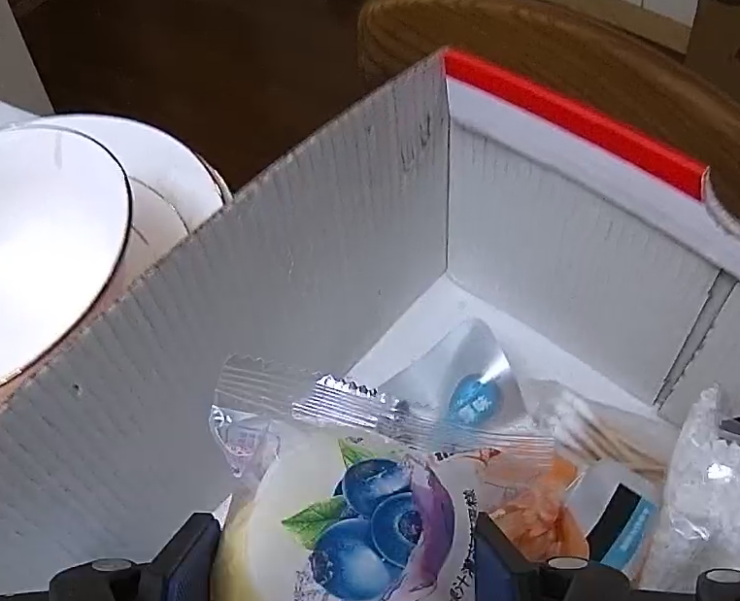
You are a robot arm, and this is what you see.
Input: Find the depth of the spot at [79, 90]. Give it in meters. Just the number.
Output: 1.702
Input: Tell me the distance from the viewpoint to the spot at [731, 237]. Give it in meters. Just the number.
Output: 0.179
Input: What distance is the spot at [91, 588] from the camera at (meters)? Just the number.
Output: 0.092
